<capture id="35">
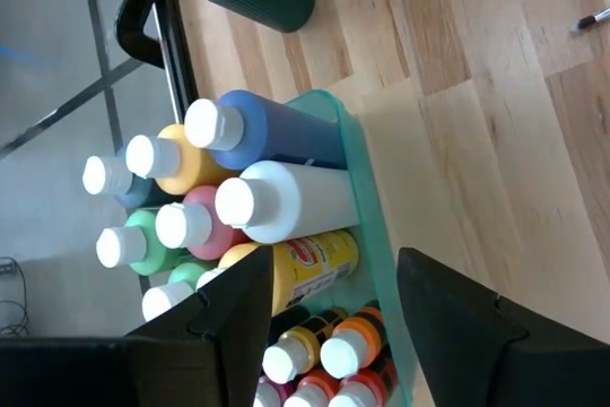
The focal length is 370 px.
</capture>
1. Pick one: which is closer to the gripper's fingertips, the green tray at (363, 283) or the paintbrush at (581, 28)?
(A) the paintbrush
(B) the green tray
(B)
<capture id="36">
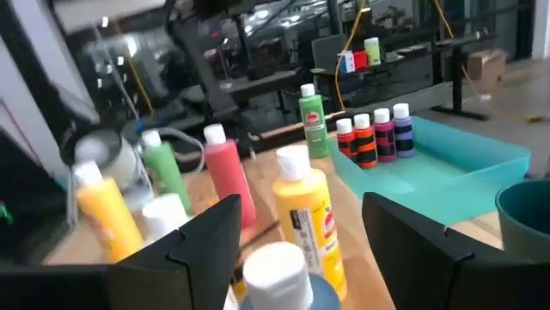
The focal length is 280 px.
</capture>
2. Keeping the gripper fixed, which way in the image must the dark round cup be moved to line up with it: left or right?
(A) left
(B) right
(A)
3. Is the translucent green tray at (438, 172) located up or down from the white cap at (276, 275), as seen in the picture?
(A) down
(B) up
(B)
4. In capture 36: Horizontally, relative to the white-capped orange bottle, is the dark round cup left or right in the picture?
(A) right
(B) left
(A)
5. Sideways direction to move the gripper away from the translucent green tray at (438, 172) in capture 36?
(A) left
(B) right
(A)
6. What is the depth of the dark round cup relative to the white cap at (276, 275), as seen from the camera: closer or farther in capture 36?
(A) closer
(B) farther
(B)
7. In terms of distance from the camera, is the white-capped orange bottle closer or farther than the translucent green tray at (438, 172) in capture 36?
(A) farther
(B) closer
(B)
